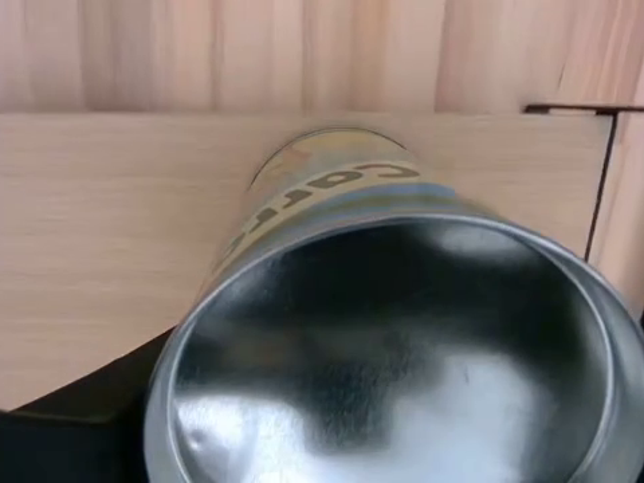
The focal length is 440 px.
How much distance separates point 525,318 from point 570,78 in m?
0.165

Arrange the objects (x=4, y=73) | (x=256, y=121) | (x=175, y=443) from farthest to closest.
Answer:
(x=4, y=73), (x=256, y=121), (x=175, y=443)

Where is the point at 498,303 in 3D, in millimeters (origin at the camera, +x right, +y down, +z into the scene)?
(29, 10, 72)

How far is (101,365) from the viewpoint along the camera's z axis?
0.172m

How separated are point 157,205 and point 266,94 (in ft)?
0.218

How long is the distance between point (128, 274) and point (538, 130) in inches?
6.16

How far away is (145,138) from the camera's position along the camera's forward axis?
14.5cm

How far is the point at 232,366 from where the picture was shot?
2.78 inches

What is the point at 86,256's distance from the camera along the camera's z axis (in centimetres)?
15.7

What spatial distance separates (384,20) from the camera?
17.7cm

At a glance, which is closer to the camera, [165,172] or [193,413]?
[193,413]

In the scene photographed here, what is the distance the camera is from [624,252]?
0.723 ft

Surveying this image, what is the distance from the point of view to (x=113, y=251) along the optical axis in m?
0.157

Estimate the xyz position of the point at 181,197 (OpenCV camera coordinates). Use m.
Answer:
(-0.049, -0.015, 0.152)

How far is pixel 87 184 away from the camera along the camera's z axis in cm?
14.8

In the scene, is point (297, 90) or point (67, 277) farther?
point (297, 90)
